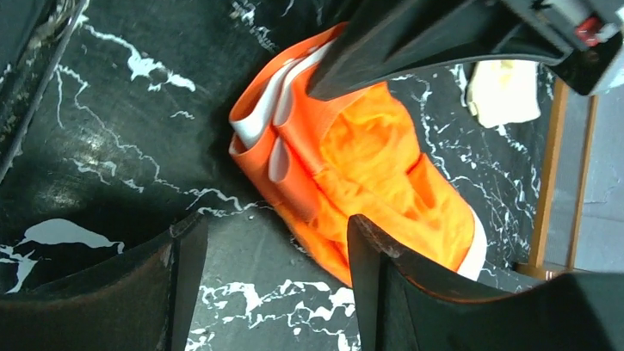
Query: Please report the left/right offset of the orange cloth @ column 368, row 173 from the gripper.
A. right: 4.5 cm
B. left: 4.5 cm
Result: A. right: 4.5 cm
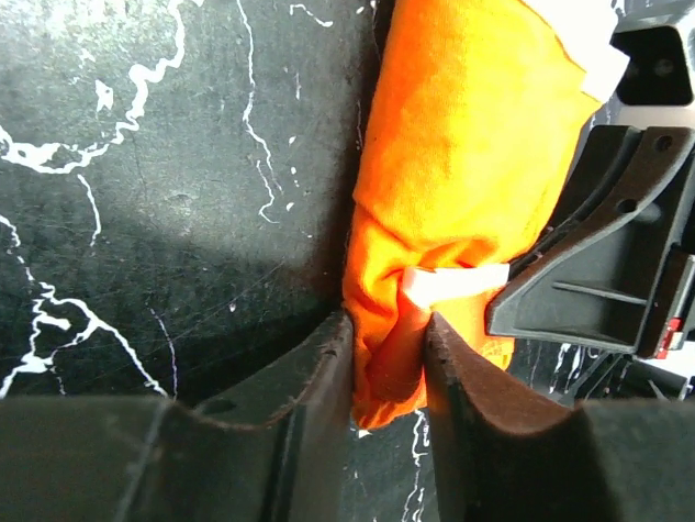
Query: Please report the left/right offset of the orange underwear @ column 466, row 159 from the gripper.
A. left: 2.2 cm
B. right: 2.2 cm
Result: B. right: 2.2 cm
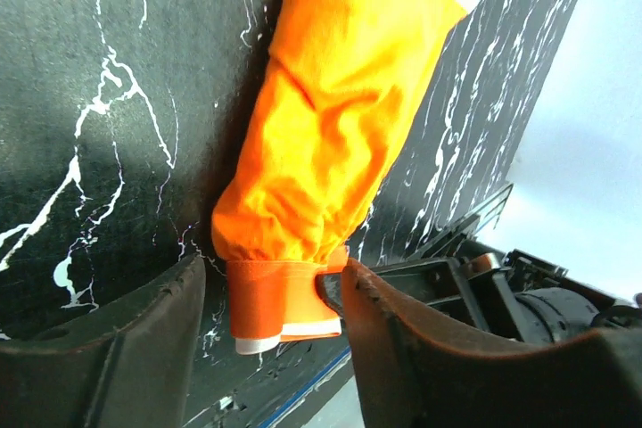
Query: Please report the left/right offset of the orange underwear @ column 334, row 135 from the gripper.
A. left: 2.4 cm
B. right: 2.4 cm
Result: B. right: 2.4 cm
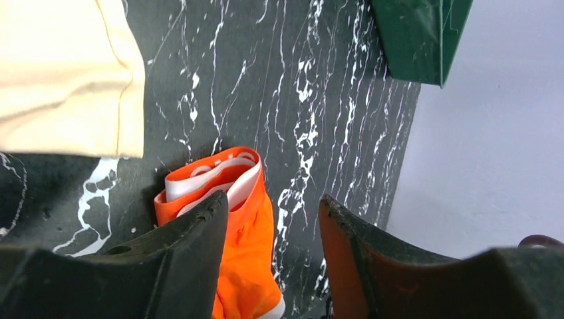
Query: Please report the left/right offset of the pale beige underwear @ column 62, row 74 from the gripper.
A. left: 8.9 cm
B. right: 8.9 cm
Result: A. left: 8.9 cm
